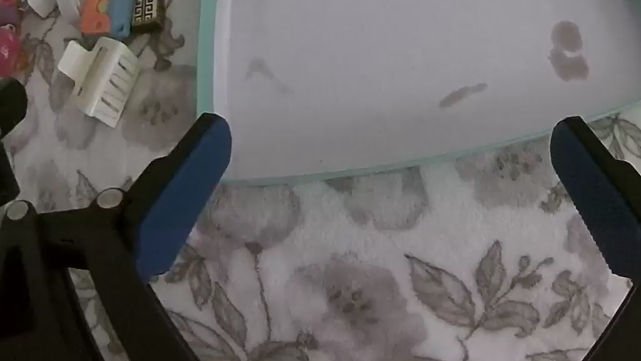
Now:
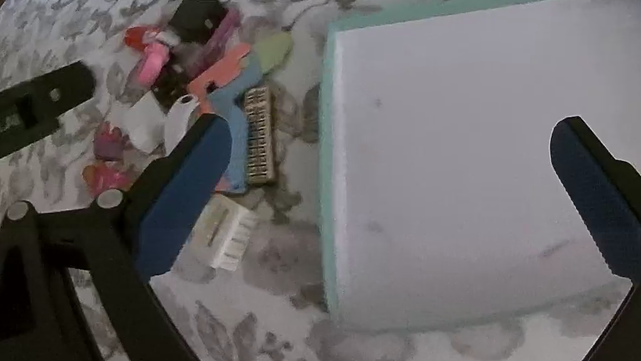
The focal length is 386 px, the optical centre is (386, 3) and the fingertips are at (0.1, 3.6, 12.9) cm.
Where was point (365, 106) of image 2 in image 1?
out of view
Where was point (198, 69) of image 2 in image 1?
out of view
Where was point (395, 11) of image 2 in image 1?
out of view
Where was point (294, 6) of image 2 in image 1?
out of view
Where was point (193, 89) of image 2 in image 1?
out of view
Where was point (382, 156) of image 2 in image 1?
out of view
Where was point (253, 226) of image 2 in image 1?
[133, 72]
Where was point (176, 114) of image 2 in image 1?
out of view
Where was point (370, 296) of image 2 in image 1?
[252, 145]
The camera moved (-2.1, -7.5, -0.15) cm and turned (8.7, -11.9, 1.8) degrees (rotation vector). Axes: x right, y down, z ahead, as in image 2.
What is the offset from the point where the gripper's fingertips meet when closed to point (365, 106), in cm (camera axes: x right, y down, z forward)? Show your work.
In image 1: out of view, so can't triangulate
Depth by eye ~ 28.5 cm
Right of the camera ~ -1.6 cm
Down from the camera ~ 7.8 cm
From the fingertips = (right, down, depth) - fingertips = (-1.6, 7.8, 28.5) - (0.1, 3.6, 12.9) = (-1.7, 4.2, 15.6) cm
If I closed now, would that point be between the fingertips? no
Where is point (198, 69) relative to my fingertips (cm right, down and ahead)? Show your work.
In image 1: out of view, so can't triangulate
Depth by eye ~ 31.6 cm
Right of the camera ~ -17.0 cm
Down from the camera ~ 5.9 cm
From the fingertips = (right, down, depth) - fingertips = (-17.0, 5.9, 31.6) - (0.1, 3.6, 12.9) = (-17.1, 2.3, 18.7) cm
If I closed now, would that point be between the fingertips? no
